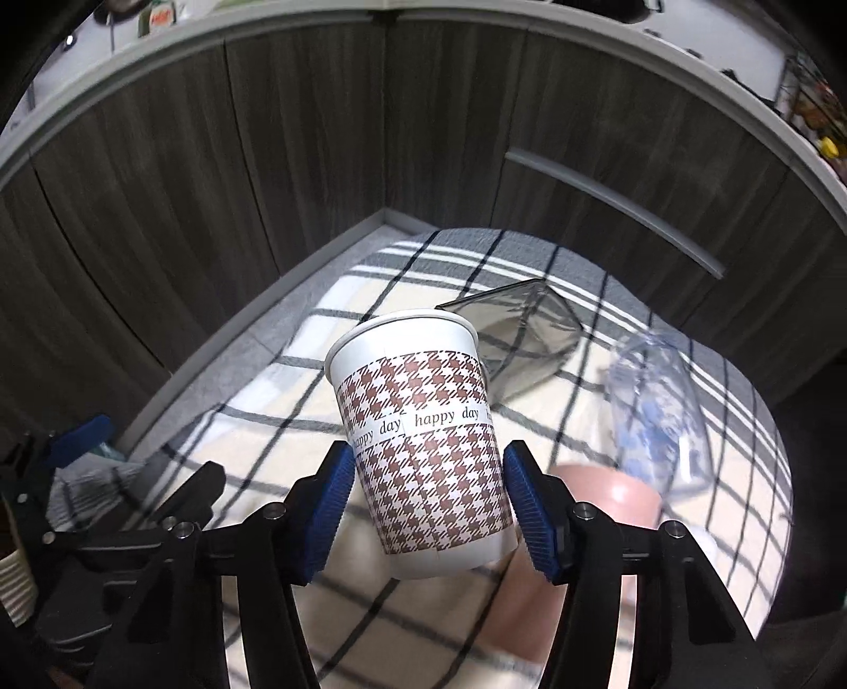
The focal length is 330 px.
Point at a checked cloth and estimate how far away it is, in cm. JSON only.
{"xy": [375, 630], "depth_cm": 14.3}
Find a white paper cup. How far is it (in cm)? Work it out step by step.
Location: (404, 374)
Endpoints: (356, 459), (492, 425)
Apparent span = √((492 - 356)² + (459 - 425)²) = 140 px
Real span ≈ 4.8 cm
Depth = focal length · real span / apparent span = 330 · 4.8 / 140 = 11.3 cm
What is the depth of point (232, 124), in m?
0.42
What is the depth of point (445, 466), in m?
0.10
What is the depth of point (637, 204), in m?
0.54
